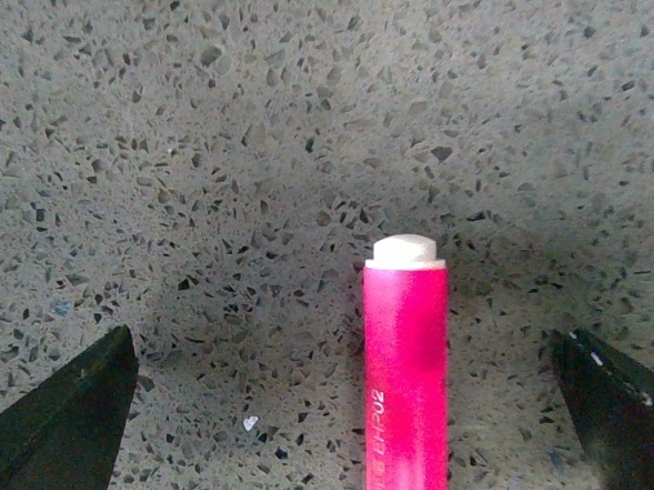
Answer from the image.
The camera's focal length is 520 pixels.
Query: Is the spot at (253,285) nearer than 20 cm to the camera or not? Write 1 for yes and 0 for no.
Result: 1
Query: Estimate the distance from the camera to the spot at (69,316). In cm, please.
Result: 10.3 cm
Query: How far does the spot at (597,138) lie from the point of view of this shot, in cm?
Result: 10.2 cm
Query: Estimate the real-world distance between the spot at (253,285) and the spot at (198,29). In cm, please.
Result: 5.3 cm
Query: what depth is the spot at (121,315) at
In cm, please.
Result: 10.3 cm
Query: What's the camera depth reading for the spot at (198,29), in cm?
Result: 10.2 cm
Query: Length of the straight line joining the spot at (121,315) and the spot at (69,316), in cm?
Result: 1.1 cm
